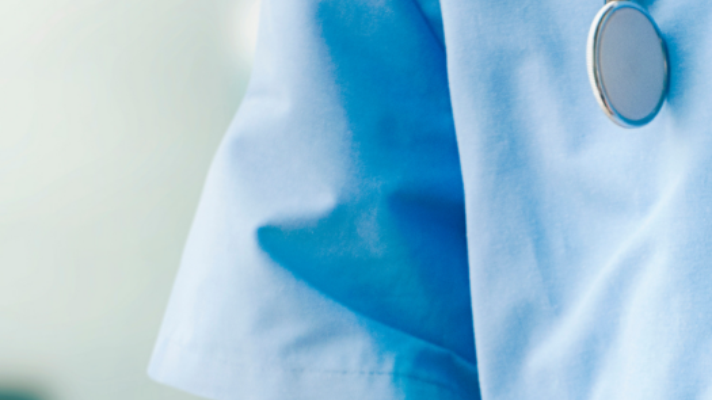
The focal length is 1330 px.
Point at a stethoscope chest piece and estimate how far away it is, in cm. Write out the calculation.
Location: (627, 63)
Endpoints: (619, 0), (636, 126)
Span in pixels = √((636 − 619)² + (126 − 0)²) = 127 px
Real span ≈ 4.5 cm
Depth = focal length × real span ÷ span in pixels = 1330 × 4.5 ÷ 127 = 47.1 cm
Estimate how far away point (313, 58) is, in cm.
57.4
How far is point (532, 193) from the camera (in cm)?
52.7
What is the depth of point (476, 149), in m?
0.53
